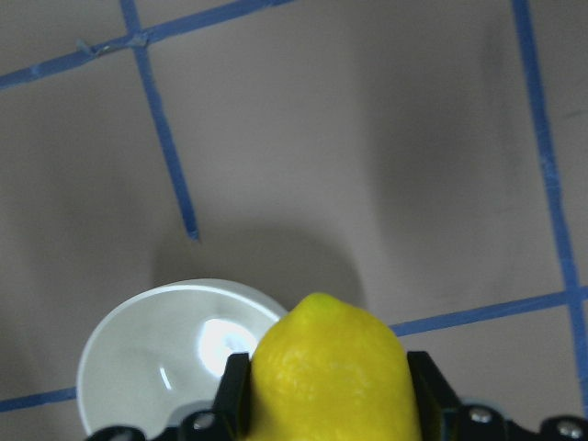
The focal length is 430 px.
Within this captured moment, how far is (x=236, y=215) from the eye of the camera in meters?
0.301

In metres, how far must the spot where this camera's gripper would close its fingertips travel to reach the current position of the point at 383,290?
0.149

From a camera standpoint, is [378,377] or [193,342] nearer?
[378,377]

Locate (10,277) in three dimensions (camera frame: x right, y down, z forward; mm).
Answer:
(-219, 44, 326)

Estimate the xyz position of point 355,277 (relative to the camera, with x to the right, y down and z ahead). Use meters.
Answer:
(0.042, 0.040, 0.301)

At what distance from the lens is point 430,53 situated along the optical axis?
0.885ft

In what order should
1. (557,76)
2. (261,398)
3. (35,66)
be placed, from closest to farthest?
(261,398) < (557,76) < (35,66)

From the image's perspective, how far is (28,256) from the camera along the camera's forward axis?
0.322 m

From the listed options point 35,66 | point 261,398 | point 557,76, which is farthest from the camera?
point 35,66

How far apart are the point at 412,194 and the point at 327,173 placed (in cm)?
5.9

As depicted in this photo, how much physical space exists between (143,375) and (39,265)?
0.117 meters

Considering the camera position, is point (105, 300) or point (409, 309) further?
point (105, 300)

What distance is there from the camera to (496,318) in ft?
0.972

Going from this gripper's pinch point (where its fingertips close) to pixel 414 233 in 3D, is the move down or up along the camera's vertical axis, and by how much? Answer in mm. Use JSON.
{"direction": "up", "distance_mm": 49}

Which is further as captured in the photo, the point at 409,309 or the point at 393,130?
the point at 409,309

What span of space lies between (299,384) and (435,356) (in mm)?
198

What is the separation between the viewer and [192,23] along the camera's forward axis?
28.0cm

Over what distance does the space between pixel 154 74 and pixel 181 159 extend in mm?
59

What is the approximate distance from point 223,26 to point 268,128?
0.234 feet

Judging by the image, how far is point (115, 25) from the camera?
0.285m

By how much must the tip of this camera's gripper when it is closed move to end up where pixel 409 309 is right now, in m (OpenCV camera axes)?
(0.068, 0.005, 0.141)

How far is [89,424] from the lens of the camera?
10.39 inches

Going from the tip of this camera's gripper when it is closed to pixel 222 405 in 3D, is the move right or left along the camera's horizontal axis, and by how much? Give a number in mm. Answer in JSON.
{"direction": "left", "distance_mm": 32}

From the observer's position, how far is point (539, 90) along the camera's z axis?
26.7cm

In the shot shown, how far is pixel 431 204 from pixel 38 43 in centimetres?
29.0

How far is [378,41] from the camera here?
0.271 meters

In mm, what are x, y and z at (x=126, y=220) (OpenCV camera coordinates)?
(-123, 0, 309)
